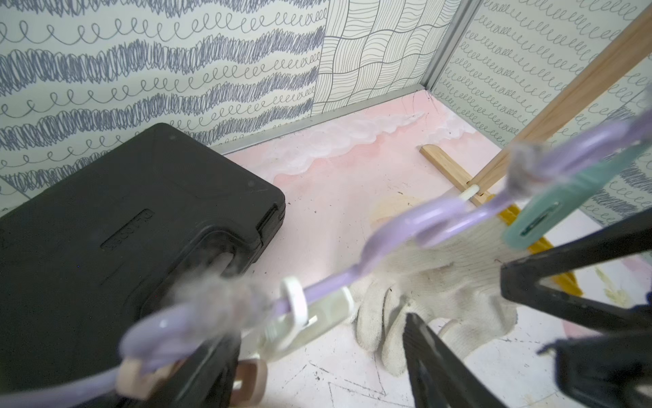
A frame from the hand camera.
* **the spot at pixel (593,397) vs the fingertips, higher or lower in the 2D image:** lower
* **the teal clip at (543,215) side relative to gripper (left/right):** right
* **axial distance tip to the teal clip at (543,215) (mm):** 51
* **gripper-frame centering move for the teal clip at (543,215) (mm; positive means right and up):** [128, 20]
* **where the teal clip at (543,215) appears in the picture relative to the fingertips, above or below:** above
